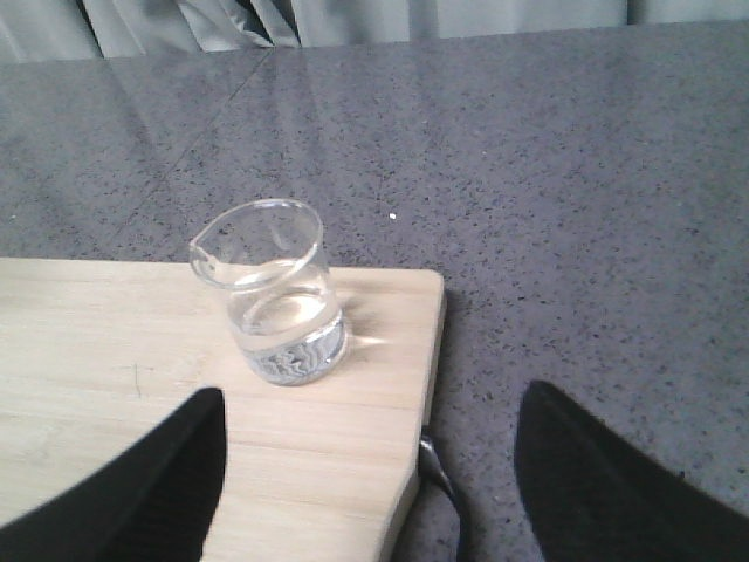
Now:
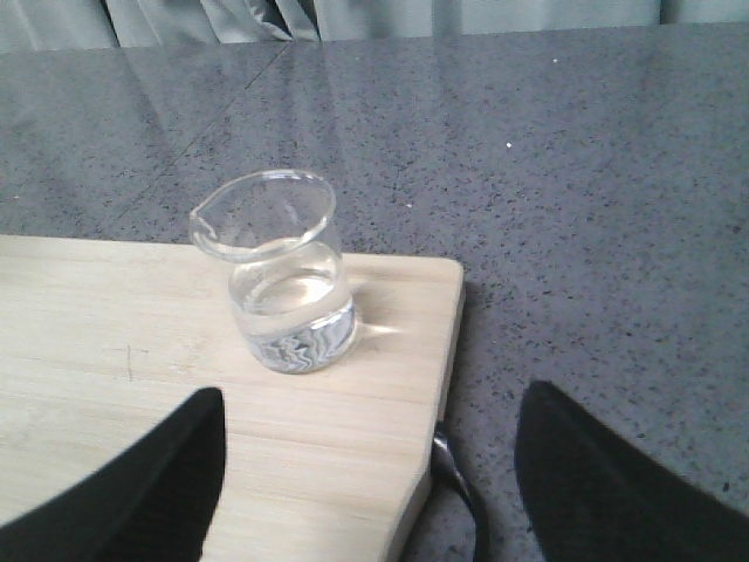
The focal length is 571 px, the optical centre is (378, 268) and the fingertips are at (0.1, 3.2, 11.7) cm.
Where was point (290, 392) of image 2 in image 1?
[287, 403]
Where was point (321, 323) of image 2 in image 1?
[313, 337]
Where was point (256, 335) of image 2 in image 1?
[254, 351]
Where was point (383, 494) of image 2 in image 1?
[375, 495]
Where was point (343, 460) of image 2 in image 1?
[338, 465]
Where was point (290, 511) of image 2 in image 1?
[291, 513]
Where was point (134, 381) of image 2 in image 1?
[142, 397]
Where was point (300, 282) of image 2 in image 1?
[293, 300]
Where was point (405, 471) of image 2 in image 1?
[395, 472]
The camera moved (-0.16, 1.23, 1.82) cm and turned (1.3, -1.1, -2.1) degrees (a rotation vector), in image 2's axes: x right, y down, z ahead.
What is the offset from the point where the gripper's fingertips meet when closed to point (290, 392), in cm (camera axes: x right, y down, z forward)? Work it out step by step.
Match in image 1: (287, 403)
Lens distortion: small
Without the rotation = (287, 403) rotated by (-1.3, 1.1, 2.1) degrees = (293, 413)
Disparity in y = 413 - 392 = 21 px
Pixels from centre = 413 - 268 = 145 px
Depth = (focal length * move down - pixels from centre * move ahead) / disparity = (571 * 1.23 - 145 * 1.82) / 21 = (702.33 - 263.9) / 21 = 438.43 / 21 = 20.9 cm
Right of the camera = (x - centre x) * depth / focal length = (290 - 378) * 20.9 / 571 = -3.2 cm
Down from the camera = (y - centre y) * depth / focal length = (392 - 268) * 20.9 / 571 = 4.5 cm
Offset = (right, down, depth) - fingertips = (-3.2, 4.5, 20.9) - (0.1, 3.2, 11.7) = (-3.3, 1.3, 9.2) cm
Between the fingers? no
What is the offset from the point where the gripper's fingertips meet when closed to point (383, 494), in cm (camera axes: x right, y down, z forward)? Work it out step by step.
Match in image 1: (375, 495)
Lens distortion: small
Without the rotation = (375, 495) rotated by (-1.3, 1.1, 2.1) degrees = (377, 510)
Disparity in y = 510 - 494 = 16 px
Pixels from centre = 510 - 268 = 242 px
Depth = (focal length * move down - pixels from centre * move ahead) / disparity = (571 * 1.23 - 242 * 1.82) / 16 = (702.33 - 440.44) / 16 = 261.89 / 16 = 16.4 cm
Right of the camera = (x - centre x) * depth / focal length = (383 - 378) * 16.4 / 571 = 0.1 cm
Down from the camera = (y - centre y) * depth / focal length = (494 - 268) * 16.4 / 571 = 6.5 cm
Offset = (right, down, depth) - fingertips = (0.1, 6.5, 16.4) - (0.1, 3.2, 11.7) = (0.0, 3.3, 4.7) cm
Between the fingers? no
